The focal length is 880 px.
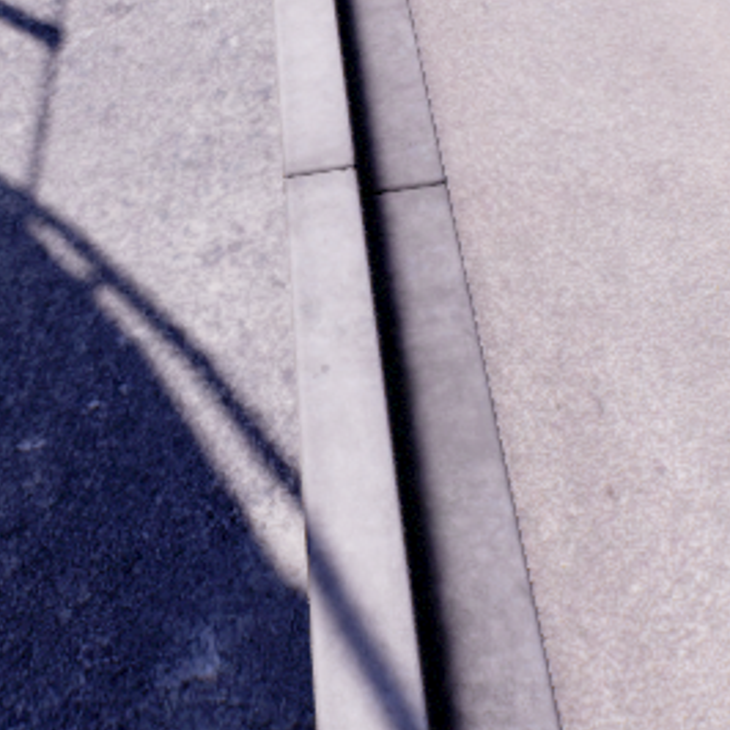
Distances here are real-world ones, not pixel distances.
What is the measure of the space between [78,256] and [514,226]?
7.32ft

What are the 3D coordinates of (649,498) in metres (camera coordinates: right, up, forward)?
(0.97, -0.43, 3.50)

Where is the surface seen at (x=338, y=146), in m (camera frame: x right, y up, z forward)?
(-0.13, 1.03, 4.03)

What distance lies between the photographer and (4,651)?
3.54 metres

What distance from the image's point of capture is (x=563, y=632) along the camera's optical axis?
10.9 feet

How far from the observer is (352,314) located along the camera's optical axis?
3.62m

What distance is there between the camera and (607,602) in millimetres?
3356

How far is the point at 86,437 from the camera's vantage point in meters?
4.02

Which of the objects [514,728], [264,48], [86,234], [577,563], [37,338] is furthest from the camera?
[264,48]

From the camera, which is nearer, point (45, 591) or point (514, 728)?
point (514, 728)

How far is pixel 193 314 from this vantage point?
427cm

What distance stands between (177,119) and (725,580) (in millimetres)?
3449

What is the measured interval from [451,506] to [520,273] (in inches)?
43.4

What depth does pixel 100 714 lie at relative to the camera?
3.43 meters

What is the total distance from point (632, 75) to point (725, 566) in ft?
7.60

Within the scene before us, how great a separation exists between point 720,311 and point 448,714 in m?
1.87

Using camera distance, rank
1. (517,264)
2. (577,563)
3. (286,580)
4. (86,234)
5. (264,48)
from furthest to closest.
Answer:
(264,48) → (86,234) → (517,264) → (286,580) → (577,563)

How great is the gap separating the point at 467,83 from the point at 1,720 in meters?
3.55

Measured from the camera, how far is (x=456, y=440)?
11.7ft

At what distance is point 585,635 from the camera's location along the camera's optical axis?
10.9 ft

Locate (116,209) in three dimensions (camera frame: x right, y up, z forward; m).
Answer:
(-1.38, 0.85, 4.62)

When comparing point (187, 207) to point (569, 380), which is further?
point (187, 207)
